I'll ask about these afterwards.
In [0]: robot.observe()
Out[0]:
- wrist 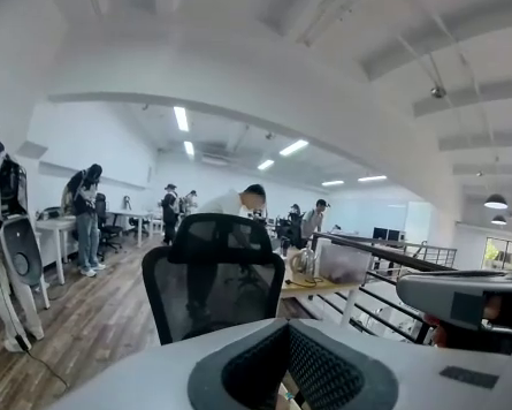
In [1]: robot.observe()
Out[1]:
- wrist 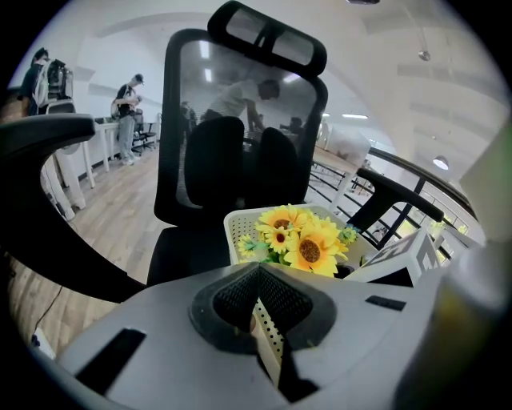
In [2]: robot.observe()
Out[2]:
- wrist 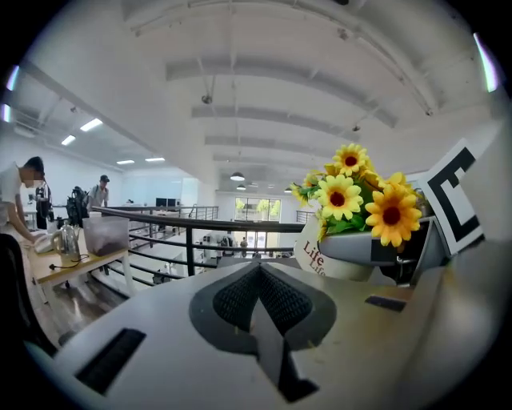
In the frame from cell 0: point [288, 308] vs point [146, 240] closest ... point [288, 308]
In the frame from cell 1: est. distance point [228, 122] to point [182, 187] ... 0.20 metres
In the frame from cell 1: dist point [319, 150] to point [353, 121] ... 6.03 metres
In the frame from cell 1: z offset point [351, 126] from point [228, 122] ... 4.05 metres
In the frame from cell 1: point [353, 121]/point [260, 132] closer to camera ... point [260, 132]
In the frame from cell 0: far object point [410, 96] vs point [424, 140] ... point [424, 140]
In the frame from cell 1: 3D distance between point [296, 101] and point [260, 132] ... 0.18 metres
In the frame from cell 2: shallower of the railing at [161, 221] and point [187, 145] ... the railing at [161, 221]
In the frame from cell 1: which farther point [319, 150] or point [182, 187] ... point [319, 150]
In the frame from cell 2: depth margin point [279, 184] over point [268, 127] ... 3.94 metres
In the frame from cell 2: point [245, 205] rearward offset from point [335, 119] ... 5.00 metres
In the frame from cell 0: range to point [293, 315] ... 1.77 metres
